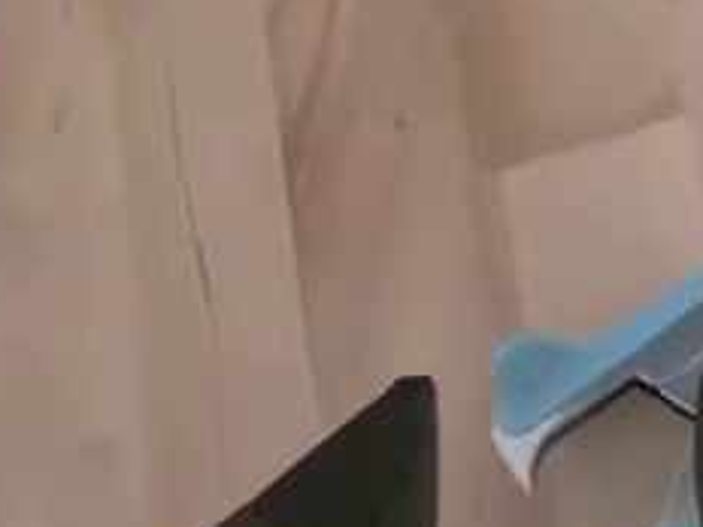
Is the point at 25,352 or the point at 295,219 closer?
the point at 295,219

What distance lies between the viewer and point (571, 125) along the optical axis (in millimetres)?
202

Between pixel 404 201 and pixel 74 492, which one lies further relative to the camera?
pixel 74 492

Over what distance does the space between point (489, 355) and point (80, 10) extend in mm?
153

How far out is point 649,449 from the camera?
18.3 centimetres

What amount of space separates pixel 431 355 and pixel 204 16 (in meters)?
0.11

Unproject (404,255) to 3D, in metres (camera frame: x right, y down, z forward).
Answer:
(0.012, -0.002, 0.216)

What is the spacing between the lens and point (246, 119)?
24.3 cm

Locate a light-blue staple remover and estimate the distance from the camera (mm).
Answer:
(653, 340), 170 mm

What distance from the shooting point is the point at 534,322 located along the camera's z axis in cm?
19.9

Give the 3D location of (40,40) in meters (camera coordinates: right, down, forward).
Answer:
(-0.084, -0.061, 0.281)

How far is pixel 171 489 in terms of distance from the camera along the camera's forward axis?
0.771 feet

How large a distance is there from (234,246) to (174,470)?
2.11 inches

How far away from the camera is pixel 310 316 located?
22.5 centimetres

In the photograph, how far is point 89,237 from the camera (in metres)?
0.26

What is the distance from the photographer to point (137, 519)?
0.780 ft

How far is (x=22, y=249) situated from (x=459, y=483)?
137 mm
